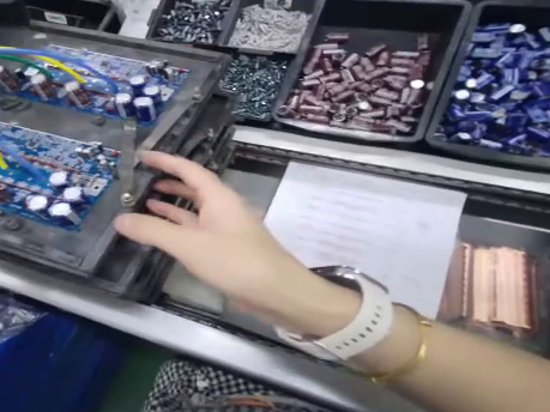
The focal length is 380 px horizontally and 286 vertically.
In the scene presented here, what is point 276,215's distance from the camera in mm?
514

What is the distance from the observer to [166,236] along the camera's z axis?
0.193m

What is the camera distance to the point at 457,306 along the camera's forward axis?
50.6 cm

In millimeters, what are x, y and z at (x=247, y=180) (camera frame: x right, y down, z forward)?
(-47, -54, 598)

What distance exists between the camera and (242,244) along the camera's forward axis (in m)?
0.193

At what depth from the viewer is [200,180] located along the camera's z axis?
22.7 cm

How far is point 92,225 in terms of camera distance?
25.3 cm

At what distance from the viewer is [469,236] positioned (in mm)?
590

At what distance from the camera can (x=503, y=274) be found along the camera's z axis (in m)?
0.555

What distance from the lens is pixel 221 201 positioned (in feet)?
0.712
